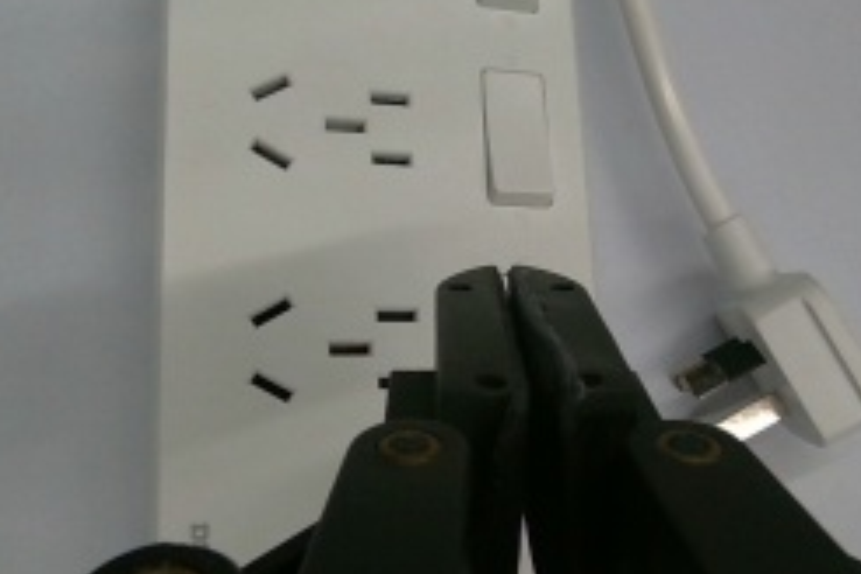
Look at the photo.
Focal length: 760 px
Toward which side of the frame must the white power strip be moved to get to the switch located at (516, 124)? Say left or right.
right
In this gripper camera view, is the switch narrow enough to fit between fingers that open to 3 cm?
yes
